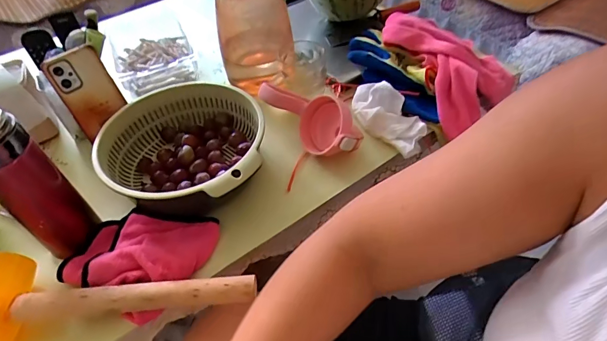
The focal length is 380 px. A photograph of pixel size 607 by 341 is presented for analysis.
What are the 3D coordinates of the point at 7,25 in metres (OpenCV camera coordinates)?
(-0.921, -0.451, 1.172)

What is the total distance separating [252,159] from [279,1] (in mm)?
285

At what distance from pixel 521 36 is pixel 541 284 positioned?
1.01 meters

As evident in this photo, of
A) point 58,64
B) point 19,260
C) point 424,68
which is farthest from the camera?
point 424,68

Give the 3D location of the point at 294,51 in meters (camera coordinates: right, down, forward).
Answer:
(-0.017, -0.209, 0.664)

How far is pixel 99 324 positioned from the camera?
1.325 feet

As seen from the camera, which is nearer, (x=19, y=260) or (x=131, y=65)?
(x=19, y=260)

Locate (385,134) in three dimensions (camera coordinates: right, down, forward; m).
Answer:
(0.127, -0.056, 0.585)

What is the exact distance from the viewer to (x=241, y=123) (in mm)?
602

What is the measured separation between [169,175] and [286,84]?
0.751 ft

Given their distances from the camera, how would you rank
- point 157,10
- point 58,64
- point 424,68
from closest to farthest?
point 58,64
point 424,68
point 157,10

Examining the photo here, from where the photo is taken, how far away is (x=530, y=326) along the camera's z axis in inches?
10.57

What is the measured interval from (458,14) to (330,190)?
3.279 feet

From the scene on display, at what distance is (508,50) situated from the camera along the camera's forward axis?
1.08 metres

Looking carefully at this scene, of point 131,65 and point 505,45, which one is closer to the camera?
point 131,65

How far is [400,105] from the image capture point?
604mm

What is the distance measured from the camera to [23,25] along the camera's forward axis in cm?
117.8

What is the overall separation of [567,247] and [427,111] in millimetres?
396

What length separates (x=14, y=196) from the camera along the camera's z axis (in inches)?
15.87

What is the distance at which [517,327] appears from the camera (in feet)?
0.92

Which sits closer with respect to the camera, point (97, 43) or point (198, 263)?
point (198, 263)

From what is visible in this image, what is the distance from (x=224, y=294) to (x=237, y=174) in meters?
0.14

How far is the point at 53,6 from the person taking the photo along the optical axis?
1207 millimetres
